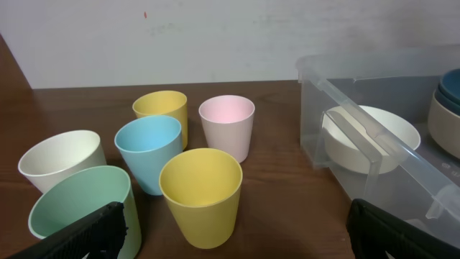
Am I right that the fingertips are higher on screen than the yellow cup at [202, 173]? No.
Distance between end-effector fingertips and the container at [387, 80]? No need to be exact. The container at [387, 80] sits 36cm from the gripper's fingertips.
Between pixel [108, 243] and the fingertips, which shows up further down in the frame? In the frame, pixel [108, 243] appears further down.
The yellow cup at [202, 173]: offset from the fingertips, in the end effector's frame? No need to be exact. In the end effector's own frame, reaching the yellow cup at [202, 173] takes a move of 3cm to the left, 8cm down and 14cm forward.
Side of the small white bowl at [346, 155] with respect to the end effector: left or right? With respect to the fingers, the small white bowl at [346, 155] is located on the right.
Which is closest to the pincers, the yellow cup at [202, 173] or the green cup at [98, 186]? Out of the yellow cup at [202, 173] and the green cup at [98, 186], the TCP is closer to the yellow cup.
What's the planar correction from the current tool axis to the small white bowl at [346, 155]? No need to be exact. To line the gripper up with the small white bowl at [346, 155] in its own frame, it should move 13cm to the right and 7cm down.
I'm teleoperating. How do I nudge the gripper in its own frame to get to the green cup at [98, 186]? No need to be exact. The TCP reaches the green cup at [98, 186] after a tool-frame translation of 13cm to the left, 8cm down and 11cm forward.
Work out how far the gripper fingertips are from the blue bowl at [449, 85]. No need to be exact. The distance separating the blue bowl at [449, 85] from the fingertips is 37cm.
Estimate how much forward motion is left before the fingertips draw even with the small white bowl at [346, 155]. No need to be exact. The small white bowl at [346, 155] lies ahead of the gripper tips, along the gripper axis, by 15cm.
